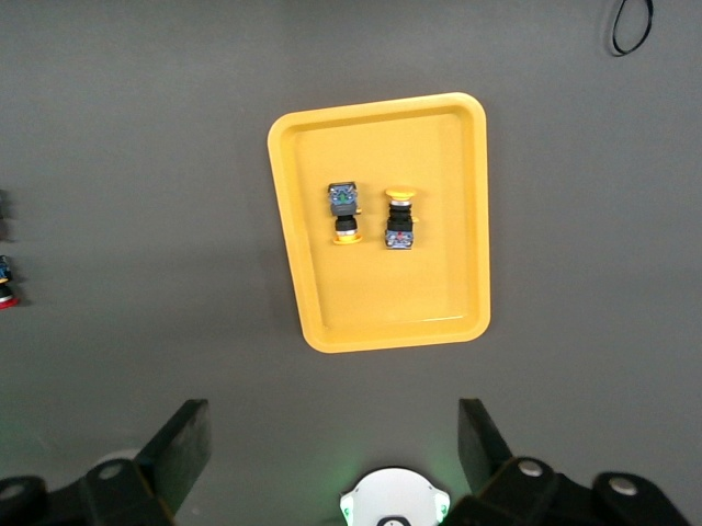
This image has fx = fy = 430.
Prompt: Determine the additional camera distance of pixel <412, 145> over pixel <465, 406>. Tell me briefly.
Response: The camera's distance to pixel <412, 145> is greater than its distance to pixel <465, 406> by 40.1 centimeters.

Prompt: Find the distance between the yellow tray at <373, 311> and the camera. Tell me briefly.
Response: The range from the camera to the yellow tray at <373, 311> is 62.4 centimeters.

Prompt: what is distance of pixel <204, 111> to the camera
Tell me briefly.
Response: From the viewpoint of this photo, pixel <204, 111> is 54.1 centimeters away.

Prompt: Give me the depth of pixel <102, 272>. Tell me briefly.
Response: The distance between the lens and pixel <102, 272> is 62.5 centimeters.

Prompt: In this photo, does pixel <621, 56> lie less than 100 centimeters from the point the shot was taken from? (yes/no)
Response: yes

